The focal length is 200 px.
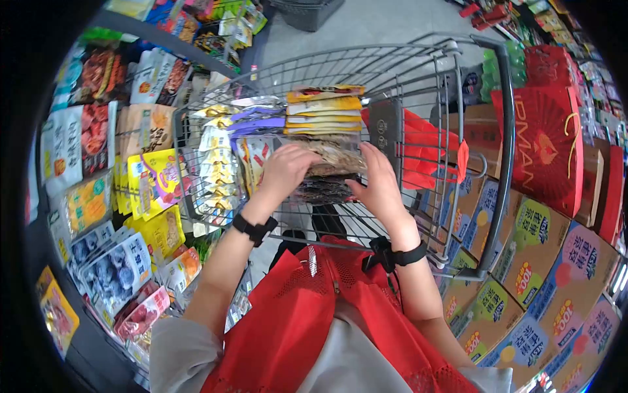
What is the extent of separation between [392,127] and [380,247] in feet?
1.02

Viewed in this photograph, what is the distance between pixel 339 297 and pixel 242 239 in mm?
190

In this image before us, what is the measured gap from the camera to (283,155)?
12.74 inches

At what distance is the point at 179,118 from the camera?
16.66 inches

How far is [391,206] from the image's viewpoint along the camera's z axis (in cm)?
31.4

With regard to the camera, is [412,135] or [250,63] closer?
[412,135]

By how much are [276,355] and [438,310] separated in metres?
0.28

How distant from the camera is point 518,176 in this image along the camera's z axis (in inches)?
19.88

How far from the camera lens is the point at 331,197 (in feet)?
2.23

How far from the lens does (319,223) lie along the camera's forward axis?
1.27 m

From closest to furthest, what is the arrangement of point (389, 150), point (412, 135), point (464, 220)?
point (412, 135)
point (389, 150)
point (464, 220)

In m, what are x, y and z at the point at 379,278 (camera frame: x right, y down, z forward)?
(0.116, 0.166, 0.469)

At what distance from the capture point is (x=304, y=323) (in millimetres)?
234

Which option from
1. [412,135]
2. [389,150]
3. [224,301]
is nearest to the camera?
[224,301]

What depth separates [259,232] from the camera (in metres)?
0.36

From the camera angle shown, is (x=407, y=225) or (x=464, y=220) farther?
(x=464, y=220)

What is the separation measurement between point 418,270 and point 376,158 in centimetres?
20.4

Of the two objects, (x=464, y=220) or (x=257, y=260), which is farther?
(x=257, y=260)

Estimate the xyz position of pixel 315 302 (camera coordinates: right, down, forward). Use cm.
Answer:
(-2.6, 14.4, 29.3)

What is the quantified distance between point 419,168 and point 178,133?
69.8 cm

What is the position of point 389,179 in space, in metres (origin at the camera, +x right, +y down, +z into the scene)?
(0.095, -0.054, 0.329)

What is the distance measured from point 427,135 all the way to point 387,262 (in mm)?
297

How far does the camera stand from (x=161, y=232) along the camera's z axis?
52.4 cm
